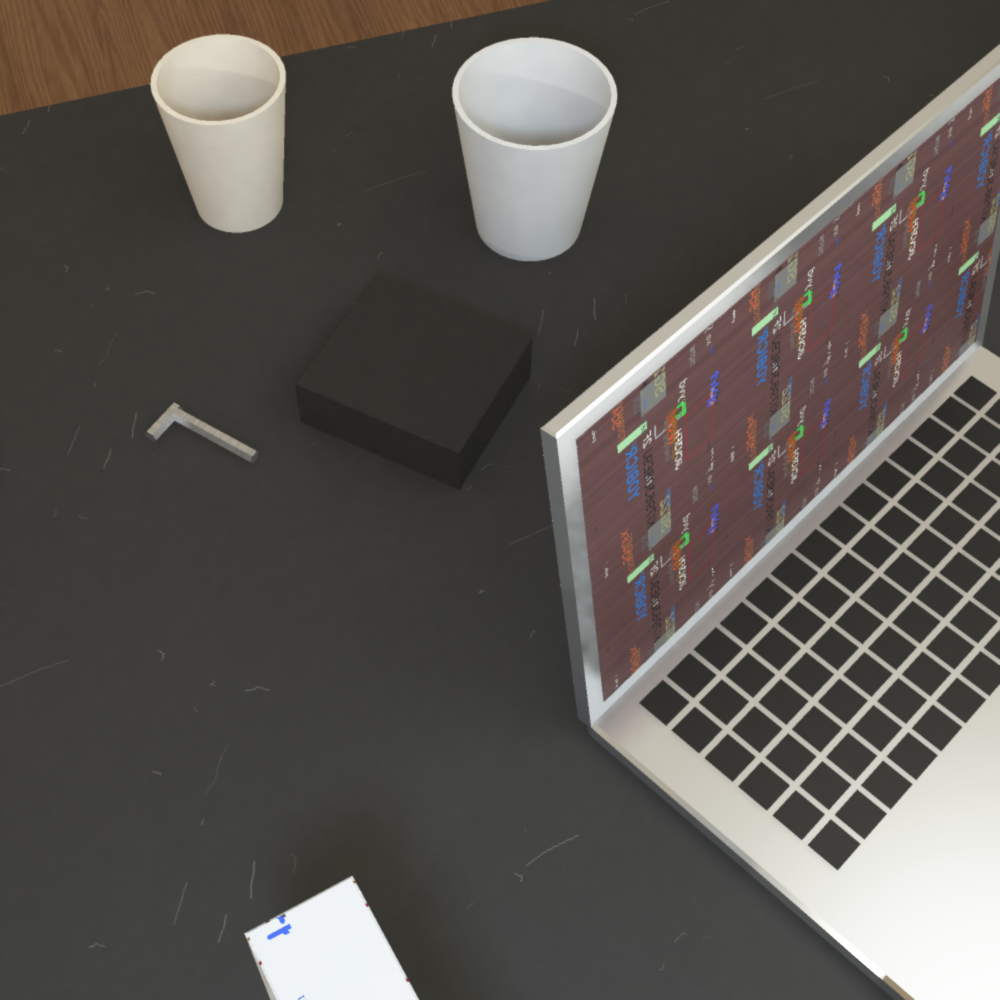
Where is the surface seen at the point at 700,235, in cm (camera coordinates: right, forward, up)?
(11.4, 85.2, 15.0)

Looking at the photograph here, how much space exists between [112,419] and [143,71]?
143.5cm

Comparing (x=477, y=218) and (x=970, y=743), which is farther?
(x=477, y=218)

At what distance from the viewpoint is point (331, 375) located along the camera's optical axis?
2.457 feet

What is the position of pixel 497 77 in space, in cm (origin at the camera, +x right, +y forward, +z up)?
(-0.1, 80.8, 22.7)

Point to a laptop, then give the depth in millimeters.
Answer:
[817, 556], 719 millimeters

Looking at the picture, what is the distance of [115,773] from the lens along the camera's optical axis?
2.182ft

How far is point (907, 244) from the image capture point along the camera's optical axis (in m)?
0.663

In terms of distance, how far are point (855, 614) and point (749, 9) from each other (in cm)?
45.0

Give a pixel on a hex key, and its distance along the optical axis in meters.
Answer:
(200, 429), 0.763 meters

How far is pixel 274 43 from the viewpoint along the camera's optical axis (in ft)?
6.902

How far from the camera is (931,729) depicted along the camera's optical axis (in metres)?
0.670

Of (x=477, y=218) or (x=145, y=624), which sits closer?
(x=145, y=624)

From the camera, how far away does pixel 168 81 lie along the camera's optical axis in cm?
80.0

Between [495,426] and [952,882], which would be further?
[495,426]

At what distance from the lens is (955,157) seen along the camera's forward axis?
65.5 centimetres

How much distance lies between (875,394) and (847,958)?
0.860 feet

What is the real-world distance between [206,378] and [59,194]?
165 millimetres

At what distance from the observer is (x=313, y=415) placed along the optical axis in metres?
0.762
